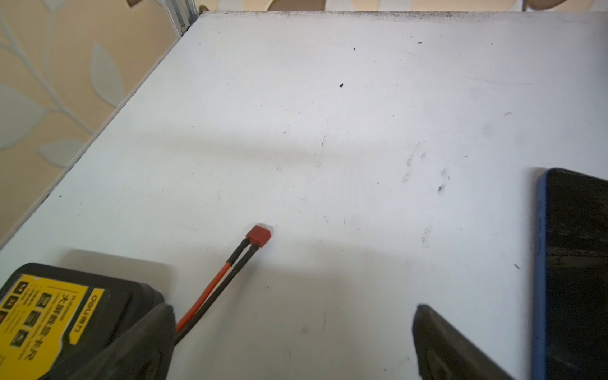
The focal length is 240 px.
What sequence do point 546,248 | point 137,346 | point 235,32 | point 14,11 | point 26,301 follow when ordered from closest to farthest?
point 137,346 < point 26,301 < point 546,248 < point 14,11 < point 235,32

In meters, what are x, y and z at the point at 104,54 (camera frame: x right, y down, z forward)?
(-0.222, -0.141, 0.253)

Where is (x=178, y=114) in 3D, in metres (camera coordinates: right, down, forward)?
(-0.132, -0.075, 0.246)

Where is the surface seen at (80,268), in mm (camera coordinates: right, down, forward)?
(-154, 50, 160)

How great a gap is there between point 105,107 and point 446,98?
363 mm

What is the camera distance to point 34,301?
0.412ft

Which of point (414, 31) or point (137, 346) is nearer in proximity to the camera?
point (137, 346)

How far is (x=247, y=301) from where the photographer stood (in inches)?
5.75

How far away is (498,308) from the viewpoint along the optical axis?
0.460ft

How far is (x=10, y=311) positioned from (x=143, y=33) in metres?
0.299

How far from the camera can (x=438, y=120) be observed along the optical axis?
21.6 cm

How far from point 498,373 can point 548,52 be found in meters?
0.335

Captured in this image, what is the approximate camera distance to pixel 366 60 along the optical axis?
0.891 feet

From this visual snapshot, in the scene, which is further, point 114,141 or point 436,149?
point 114,141

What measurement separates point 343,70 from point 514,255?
0.699 ft

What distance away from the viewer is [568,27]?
0.928ft

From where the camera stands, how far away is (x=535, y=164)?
188mm

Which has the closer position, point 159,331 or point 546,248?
point 159,331

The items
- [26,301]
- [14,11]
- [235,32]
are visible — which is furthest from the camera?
[235,32]

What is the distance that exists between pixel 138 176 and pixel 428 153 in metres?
0.245

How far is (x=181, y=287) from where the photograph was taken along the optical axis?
15.1cm

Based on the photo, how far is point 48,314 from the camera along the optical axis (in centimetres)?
12.2

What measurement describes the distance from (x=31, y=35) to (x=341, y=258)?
1.040 ft
